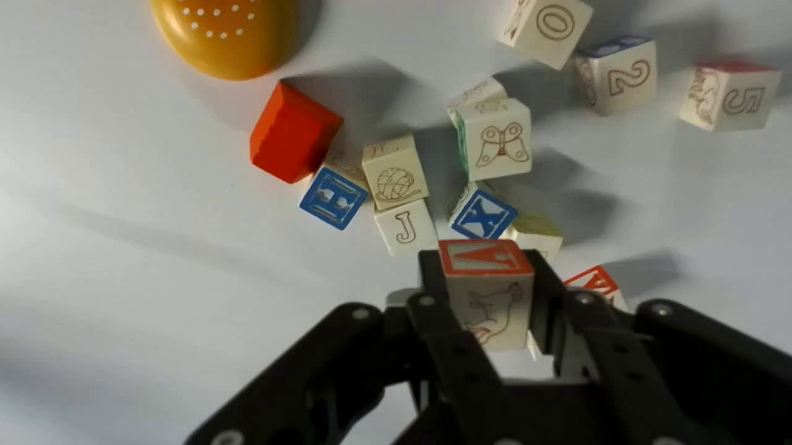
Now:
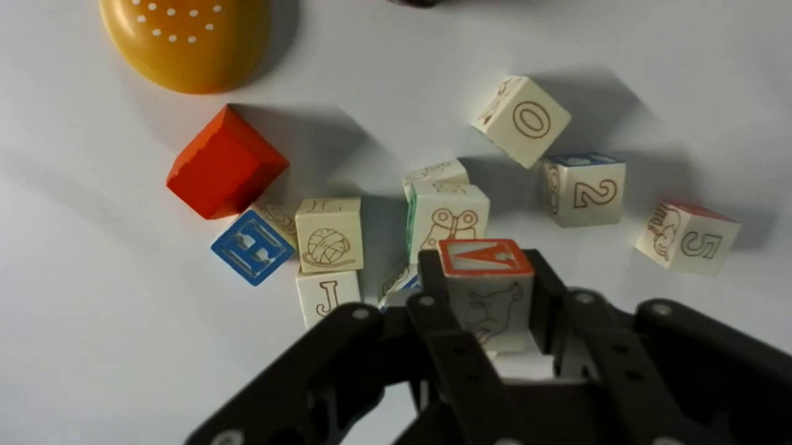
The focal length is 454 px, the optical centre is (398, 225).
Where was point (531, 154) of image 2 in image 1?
[561, 55]
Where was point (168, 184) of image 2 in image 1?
[253, 162]
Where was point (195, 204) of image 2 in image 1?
[278, 173]
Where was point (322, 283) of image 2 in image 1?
[396, 215]
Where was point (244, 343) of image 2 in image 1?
[342, 280]
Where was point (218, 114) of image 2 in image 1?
[274, 90]
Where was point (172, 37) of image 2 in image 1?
[223, 34]
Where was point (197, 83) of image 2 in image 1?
[250, 68]
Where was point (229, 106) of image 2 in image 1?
[282, 81]
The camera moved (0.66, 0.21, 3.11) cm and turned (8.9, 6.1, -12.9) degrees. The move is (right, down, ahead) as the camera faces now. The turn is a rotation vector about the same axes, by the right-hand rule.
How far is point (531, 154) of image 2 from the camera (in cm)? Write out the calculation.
Match in image 1: (561, 55)
Lens distortion: small
Corrected for the turn = (561, 55) rotated by (-8.9, -6.1, 12.9) degrees = (527, 167)
Parallax in y = 167 - 154 = 13 px
Pixels from centre = 167 - 225 = -58 px
Depth = (focal length * move down - pixels from centre * move ahead) / parallax = (454 * 0.21 - (-58) * 3.11) / 13 = (95.34 - (-180.38)) / 13 = 275.72 / 13 = 21.2 cm
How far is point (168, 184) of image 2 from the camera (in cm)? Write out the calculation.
Match in image 1: (253, 162)
Lens distortion: small
Corrected for the turn = (253, 162) rotated by (-8.9, -6.1, 12.9) degrees = (211, 194)
Parallax in x = 211 - 168 = 43 px
Pixels from centre = 211 - 398 = -187 px
Depth = (focal length * move right - pixels from centre * move ahead) / parallax = (454 * 0.66 - (-187) * 3.11) / 43 = (299.64 - (-581.57)) / 43 = 881.21 / 43 = 20.5 cm
